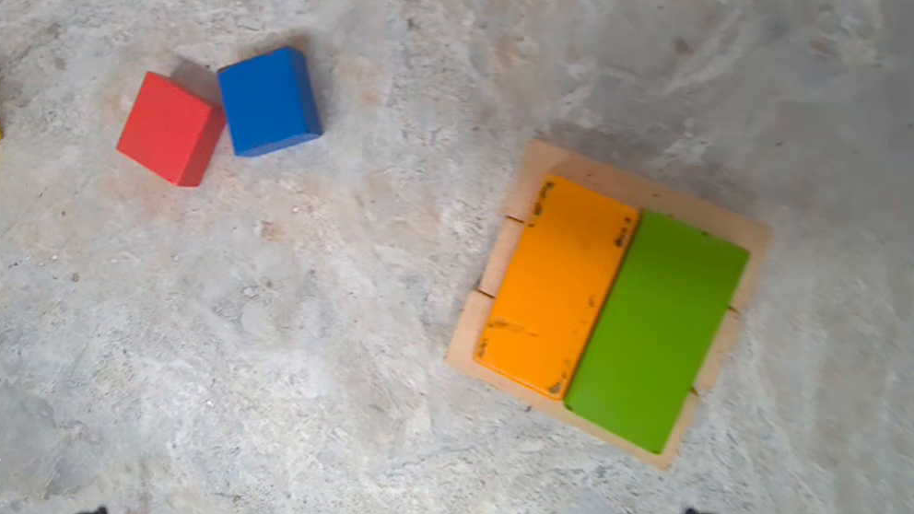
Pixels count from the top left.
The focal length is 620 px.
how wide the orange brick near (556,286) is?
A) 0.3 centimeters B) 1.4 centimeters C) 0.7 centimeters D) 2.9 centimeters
D
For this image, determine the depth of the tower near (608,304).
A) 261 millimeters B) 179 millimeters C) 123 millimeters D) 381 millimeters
B
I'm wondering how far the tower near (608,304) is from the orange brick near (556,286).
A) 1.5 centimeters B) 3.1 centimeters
A
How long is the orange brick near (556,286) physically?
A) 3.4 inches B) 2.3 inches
B
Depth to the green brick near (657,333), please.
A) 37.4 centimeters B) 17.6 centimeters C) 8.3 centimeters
B
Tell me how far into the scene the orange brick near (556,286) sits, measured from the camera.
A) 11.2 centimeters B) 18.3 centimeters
B
